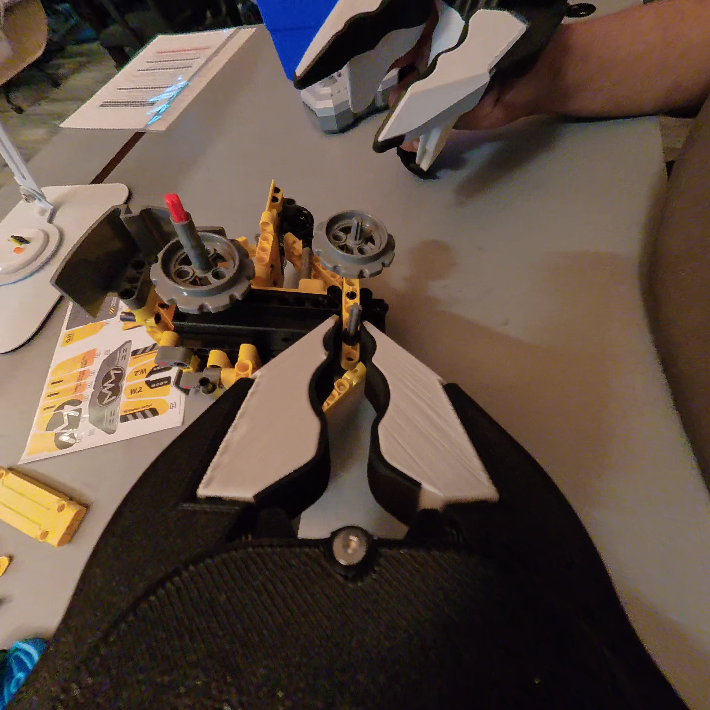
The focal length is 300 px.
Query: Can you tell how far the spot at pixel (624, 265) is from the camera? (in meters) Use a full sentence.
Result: The spot at pixel (624, 265) lies at roughly 0.206 m from the camera.
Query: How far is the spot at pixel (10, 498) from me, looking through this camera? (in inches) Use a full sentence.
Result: The distance from the camera to the spot at pixel (10, 498) is 8.0 in.
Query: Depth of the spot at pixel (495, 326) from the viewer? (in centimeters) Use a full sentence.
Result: In camera coordinates, the spot at pixel (495, 326) has a depth of 20.4 cm.
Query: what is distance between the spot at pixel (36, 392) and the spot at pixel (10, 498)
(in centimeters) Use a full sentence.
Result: The segment joining the spot at pixel (36, 392) and the spot at pixel (10, 498) has a length of 8.7 cm.
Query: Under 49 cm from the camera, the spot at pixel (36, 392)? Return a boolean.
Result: True
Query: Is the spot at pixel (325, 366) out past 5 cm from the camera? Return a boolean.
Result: True
